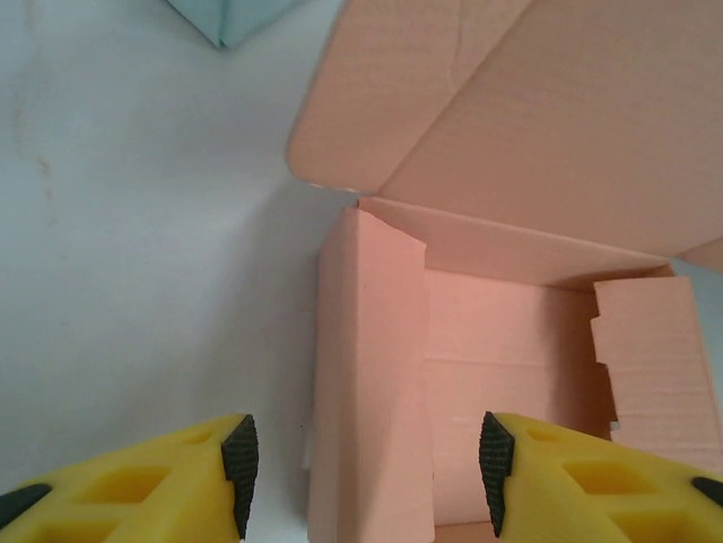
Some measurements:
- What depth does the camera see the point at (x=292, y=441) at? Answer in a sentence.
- The camera is 0.154 meters from the point at (x=292, y=441).
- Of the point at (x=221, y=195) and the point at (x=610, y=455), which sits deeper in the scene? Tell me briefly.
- Looks like the point at (x=221, y=195).
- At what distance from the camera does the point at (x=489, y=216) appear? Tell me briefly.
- 0.151 meters, roughly.
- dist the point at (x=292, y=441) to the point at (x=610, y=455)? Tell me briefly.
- About 0.110 meters apart.
